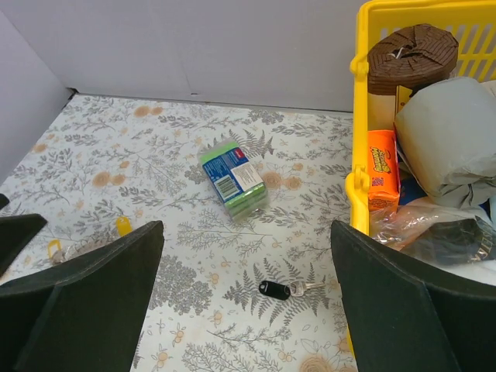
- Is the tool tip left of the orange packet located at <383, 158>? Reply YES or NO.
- YES
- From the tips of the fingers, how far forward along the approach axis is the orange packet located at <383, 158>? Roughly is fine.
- 8in
